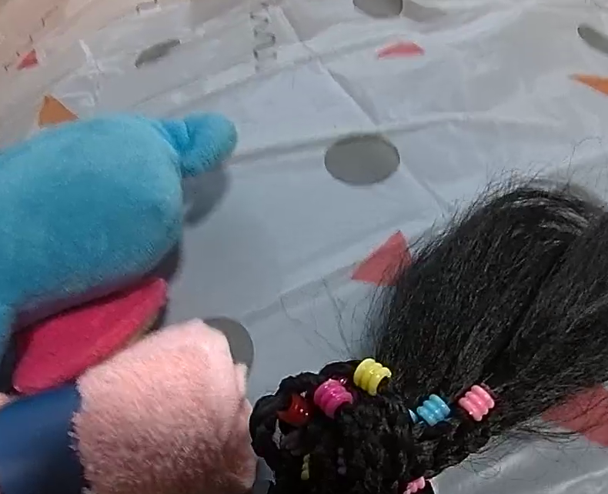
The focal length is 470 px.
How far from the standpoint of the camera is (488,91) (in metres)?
0.218

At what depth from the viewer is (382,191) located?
0.612 ft

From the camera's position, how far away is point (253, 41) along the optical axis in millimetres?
265

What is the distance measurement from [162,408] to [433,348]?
0.227ft

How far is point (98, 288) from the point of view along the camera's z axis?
0.142 meters

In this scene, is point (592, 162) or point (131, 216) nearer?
point (131, 216)

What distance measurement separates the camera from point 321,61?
0.803 feet

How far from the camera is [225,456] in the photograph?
11.2 centimetres

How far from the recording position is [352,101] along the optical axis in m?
0.222

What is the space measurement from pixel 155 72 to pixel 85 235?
0.553ft

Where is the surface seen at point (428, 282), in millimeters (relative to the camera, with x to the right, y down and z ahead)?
(31, 8, 116)

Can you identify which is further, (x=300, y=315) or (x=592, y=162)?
(x=592, y=162)

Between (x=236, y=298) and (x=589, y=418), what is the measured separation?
12.7 cm

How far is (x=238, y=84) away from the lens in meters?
0.244

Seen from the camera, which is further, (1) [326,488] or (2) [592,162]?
(2) [592,162]

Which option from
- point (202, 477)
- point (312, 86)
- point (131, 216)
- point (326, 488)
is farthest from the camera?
point (312, 86)

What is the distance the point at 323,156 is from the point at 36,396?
145mm

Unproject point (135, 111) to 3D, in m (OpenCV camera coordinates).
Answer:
(-0.093, -0.080, 0.248)

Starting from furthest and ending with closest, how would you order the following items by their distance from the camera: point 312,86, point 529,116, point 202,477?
point 312,86 → point 529,116 → point 202,477

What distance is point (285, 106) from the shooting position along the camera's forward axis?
0.227m

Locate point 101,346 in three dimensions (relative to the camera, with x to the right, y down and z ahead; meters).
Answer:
(-0.065, 0.028, 0.138)

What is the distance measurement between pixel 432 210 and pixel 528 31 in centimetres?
16.8

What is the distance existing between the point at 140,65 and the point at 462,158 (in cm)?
20.4
